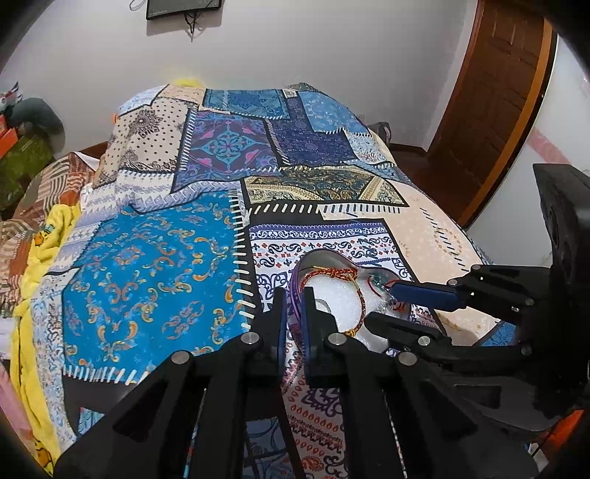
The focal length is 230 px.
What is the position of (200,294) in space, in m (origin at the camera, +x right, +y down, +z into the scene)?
(-0.085, 0.051, 0.186)

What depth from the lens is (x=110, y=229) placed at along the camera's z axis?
0.738ft

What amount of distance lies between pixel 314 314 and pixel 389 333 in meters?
0.06

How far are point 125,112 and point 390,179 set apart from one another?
63.3 cm

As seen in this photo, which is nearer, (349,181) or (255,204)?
(255,204)

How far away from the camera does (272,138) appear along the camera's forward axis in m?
0.49

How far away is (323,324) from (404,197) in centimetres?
31.9

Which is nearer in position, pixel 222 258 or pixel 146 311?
pixel 146 311

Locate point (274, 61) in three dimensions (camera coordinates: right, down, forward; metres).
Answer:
(-0.126, -1.030, 1.032)

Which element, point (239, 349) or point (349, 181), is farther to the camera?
point (349, 181)

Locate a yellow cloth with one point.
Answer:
(40, 251)

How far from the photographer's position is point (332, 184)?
0.32 metres

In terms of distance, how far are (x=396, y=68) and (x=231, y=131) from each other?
60.30 inches

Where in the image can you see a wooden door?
(494, 92)

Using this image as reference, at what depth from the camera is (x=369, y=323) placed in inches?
5.45

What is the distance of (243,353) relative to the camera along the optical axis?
0.07m

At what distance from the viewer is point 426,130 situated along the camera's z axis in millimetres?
1758

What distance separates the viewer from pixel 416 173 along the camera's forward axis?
1672 millimetres

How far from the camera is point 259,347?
0.07 meters

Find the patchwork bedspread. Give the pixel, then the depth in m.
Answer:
[155,265], 0.186 m
